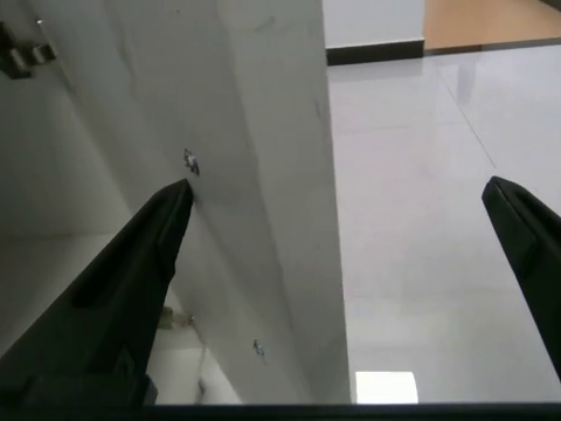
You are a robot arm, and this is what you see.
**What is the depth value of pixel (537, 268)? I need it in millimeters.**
91 mm

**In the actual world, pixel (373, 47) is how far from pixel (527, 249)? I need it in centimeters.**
170.3 cm

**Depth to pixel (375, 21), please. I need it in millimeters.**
1609 mm

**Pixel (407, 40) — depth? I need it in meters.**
1.597 m

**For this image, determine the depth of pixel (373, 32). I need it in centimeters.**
162.1 cm

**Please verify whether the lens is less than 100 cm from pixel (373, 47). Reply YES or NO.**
NO

